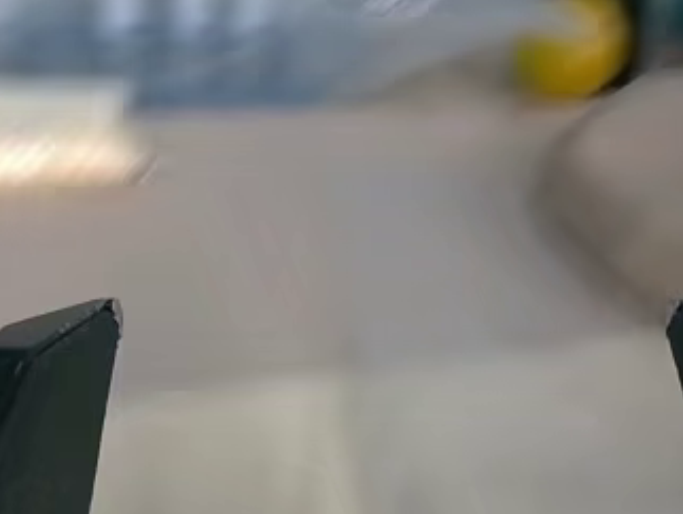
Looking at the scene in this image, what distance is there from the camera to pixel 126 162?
0.381 metres

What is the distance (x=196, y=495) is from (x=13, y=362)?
164mm

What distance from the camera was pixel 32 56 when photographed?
16.62 inches

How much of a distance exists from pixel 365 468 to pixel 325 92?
0.272 m

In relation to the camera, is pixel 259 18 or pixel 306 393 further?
pixel 259 18

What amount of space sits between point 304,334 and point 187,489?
8.2cm

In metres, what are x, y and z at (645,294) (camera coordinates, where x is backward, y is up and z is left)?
(-0.331, -0.015, -0.120)

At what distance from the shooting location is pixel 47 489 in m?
0.077

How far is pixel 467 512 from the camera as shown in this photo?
9.13 inches

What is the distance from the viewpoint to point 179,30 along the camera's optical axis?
44.0 cm

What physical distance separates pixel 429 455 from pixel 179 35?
28.3 cm

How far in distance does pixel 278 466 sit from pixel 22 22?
0.286 m

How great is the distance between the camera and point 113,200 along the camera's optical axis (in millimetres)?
369

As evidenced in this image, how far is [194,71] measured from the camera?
1.478 feet

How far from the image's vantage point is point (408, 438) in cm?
25.5

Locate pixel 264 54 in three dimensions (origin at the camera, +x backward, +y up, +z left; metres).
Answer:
(-0.454, 0.109, 0.042)

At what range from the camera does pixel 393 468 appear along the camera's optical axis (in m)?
0.245

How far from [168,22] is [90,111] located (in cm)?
6.7

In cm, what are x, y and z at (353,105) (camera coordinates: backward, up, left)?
(-47.6, 8.6, -0.6)
